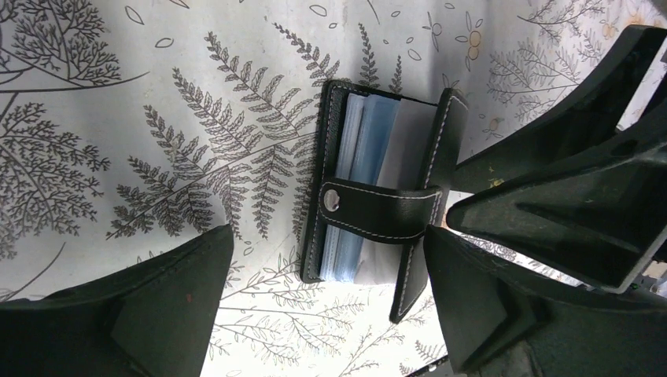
Quick one: depth of the spot at pixel (498, 162)?
A. 19.6 cm
B. 7.7 cm
C. 12.3 cm
A.

Which one is farther, camera-wise: the spot at pixel (294, 306) or the spot at pixel (501, 68)?
A. the spot at pixel (294, 306)
B. the spot at pixel (501, 68)
B.

Depth to the blue-grey pockets near (370, 141), please.
A. 16.3 cm
B. 7.8 cm
C. 34.4 cm
D. 72.5 cm
A.

The spot at pixel (260, 28) vs the card holder near (334, 157): is the first one farther from the camera?
A. No
B. Yes
A.

please estimate depth for the spot at pixel (465, 142)
A. 10.3 cm
B. 45.9 cm
C. 21.8 cm
D. 96.7 cm
C.

how far away is the spot at pixel (628, 214) from the camera in this shot
A. 22.7 cm
B. 5.5 cm
C. 14.2 cm
D. 8.8 cm
C.

What's the length of the vector from the card holder near (334, 157) to the blue-grey pockets near (370, 141)? (Unit: centimetres)
1.9 cm

